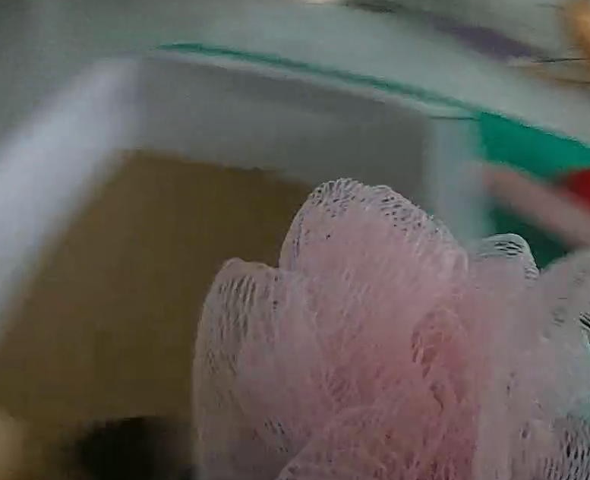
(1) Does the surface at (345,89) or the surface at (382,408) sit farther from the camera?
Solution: The surface at (345,89).
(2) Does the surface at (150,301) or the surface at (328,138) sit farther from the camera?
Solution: The surface at (328,138).
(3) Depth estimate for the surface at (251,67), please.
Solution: 0.370 m.
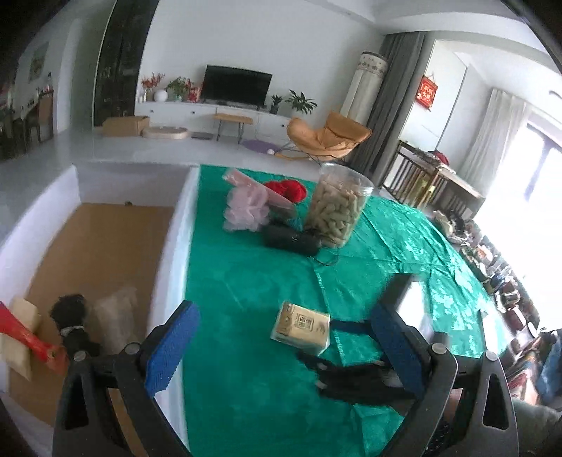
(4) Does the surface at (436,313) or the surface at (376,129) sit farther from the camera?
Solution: The surface at (376,129).
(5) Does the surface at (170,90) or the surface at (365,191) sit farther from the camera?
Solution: The surface at (170,90).
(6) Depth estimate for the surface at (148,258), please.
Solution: 0.289 m.
